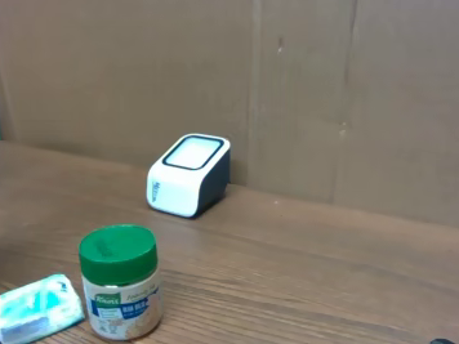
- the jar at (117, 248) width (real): 6.5 centimeters
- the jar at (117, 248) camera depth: 35.5 centimeters
